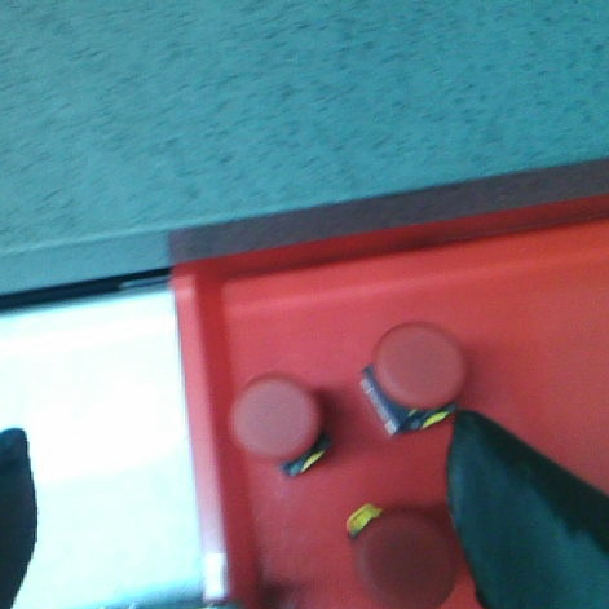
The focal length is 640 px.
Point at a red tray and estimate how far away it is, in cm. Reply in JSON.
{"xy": [546, 309], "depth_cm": 33.9}
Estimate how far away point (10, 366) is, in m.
0.372
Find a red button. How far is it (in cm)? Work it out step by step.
Pixel: (277, 414)
Edges: (236, 398), (316, 438)
Span in the image = sqrt((316 - 236)^2 + (438 - 398)^2) = 89 px
Real span ≈ 3.7 cm
Distance from the camera = focal length * real span / span in the image = 640 * 3.7 / 89 = 26.6 cm
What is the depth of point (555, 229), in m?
0.350
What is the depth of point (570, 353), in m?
0.330
